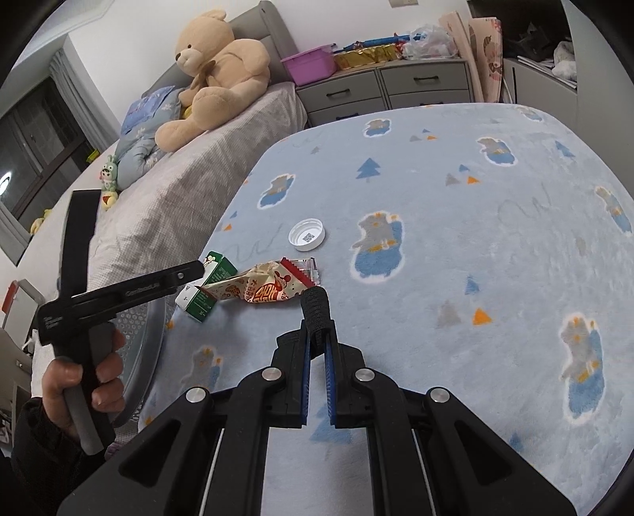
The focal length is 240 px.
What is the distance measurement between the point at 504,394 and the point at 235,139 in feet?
3.081

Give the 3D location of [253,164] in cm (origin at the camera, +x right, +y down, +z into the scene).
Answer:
(-23.8, -37.5, 82.9)

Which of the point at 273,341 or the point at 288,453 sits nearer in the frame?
the point at 288,453

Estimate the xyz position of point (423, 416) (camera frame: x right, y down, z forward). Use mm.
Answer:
(33, 47, 60)

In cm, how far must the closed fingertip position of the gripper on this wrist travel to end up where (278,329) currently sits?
9.3

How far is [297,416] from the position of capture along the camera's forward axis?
6.4cm

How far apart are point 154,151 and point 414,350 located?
1671mm

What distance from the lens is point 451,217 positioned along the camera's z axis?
0.702 feet

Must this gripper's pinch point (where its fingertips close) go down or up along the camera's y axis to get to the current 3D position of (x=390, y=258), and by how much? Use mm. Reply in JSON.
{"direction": "up", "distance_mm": 43}

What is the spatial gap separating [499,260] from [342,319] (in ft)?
0.482

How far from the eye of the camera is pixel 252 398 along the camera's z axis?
64mm

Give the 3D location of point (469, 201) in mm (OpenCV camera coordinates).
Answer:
(162, -69, 217)

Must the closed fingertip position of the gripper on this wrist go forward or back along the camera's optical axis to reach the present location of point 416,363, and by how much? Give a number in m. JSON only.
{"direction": "forward", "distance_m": 0.022}

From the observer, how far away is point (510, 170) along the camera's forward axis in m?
0.218

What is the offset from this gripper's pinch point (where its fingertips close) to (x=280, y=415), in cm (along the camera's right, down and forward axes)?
(-1.2, 0.9, -6.5)

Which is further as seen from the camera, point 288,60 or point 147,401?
point 288,60

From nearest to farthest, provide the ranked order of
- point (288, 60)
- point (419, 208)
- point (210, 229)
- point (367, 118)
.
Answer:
point (419, 208)
point (367, 118)
point (210, 229)
point (288, 60)

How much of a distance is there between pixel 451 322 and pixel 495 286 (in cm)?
4.9

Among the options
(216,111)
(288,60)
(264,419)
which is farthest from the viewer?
(288,60)

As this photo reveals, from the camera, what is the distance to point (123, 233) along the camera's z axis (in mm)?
462

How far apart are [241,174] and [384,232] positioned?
0.703 metres

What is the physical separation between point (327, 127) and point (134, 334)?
2.013ft

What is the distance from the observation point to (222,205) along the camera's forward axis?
2.334ft

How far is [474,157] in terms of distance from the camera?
255 mm

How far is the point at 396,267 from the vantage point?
206mm

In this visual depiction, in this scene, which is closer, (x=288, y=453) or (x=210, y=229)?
(x=288, y=453)

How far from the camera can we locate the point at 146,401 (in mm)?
209
